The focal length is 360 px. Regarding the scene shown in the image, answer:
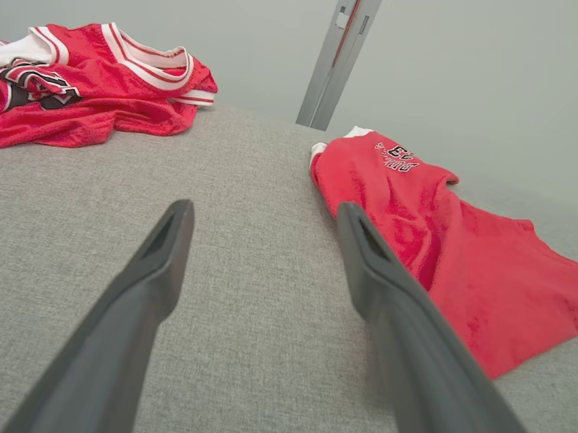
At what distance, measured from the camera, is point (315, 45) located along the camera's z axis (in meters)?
0.707

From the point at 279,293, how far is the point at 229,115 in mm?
273

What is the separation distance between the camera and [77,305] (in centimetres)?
18.6

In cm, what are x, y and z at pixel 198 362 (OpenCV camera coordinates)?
(-4.8, 7.7, 18.9)

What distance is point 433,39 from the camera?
709mm

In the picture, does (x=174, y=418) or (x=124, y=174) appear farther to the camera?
(x=124, y=174)

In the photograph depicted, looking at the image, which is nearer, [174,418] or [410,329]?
[410,329]

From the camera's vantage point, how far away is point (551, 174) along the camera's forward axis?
0.907 metres

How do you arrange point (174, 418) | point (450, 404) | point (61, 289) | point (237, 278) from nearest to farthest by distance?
point (450, 404) → point (174, 418) → point (61, 289) → point (237, 278)

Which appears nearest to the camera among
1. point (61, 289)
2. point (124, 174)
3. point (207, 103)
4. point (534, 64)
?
point (61, 289)

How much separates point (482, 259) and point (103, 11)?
2.492 ft

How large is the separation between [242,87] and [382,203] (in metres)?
0.548

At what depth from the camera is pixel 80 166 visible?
26.5 cm

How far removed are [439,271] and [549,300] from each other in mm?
135

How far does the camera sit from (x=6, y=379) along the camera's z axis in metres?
0.152

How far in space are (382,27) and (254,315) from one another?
0.672 meters

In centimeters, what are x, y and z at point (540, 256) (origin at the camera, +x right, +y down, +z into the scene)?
(23.5, 3.7, 35.7)

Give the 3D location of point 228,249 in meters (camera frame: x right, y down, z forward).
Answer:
(-0.042, 0.023, 0.248)

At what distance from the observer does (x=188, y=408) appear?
6.80 inches

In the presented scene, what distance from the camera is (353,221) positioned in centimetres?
9.6

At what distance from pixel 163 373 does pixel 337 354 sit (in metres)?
0.100

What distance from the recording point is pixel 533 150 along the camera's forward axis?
0.866 m

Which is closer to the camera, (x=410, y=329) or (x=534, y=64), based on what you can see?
(x=410, y=329)
